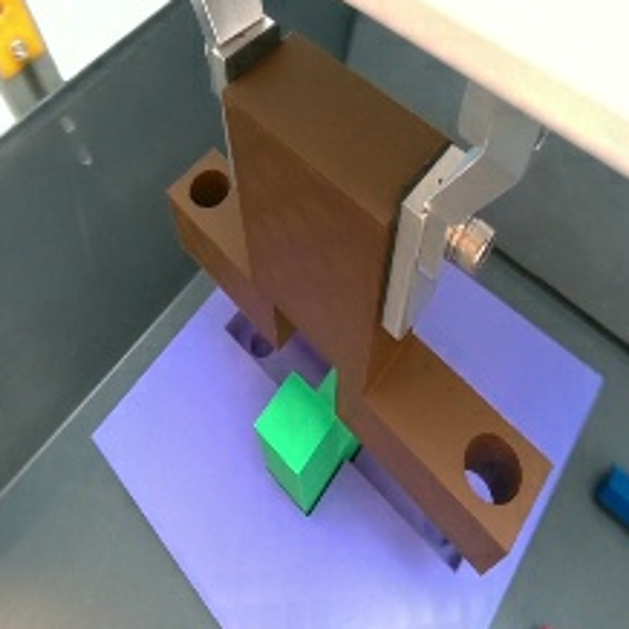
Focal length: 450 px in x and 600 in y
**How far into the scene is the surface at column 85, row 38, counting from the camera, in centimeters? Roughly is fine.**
34 centimeters.

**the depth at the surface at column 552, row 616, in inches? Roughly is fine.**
11 inches.

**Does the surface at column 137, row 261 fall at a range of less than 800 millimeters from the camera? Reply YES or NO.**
YES.

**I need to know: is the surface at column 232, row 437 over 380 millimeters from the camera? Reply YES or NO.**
NO.

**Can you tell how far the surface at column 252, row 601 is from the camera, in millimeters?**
239 millimeters.

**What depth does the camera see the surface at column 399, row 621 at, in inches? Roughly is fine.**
9 inches.

